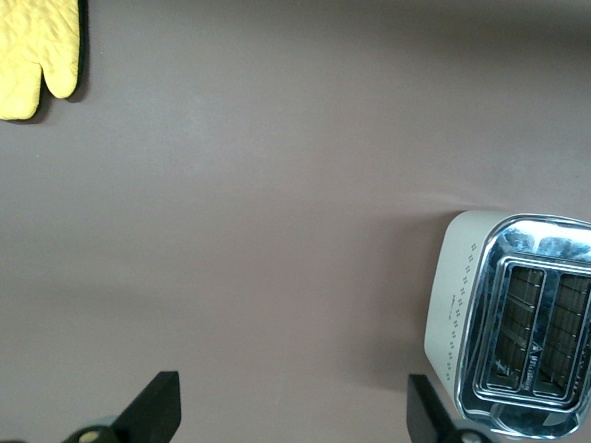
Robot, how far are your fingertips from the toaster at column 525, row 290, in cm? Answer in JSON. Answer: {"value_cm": 36.0}
